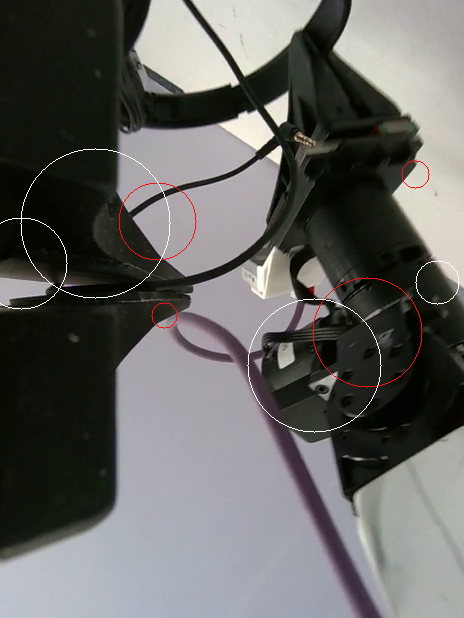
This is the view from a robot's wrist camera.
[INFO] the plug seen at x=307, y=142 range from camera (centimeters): 19.5
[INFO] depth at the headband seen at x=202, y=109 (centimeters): 27.3
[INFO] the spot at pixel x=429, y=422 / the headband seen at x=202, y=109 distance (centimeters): 25.0
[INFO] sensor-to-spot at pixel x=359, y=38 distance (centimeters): 36.9
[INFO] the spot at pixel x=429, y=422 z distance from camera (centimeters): 12.7
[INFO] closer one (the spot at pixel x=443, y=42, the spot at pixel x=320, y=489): spot at pixel x=443, y=42
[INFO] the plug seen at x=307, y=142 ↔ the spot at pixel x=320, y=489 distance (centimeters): 55.3
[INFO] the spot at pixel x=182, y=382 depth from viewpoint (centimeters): 65.1
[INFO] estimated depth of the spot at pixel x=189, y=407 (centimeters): 64.2
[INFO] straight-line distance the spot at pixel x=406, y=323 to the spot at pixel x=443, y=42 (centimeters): 30.4
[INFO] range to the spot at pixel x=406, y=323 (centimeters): 15.9
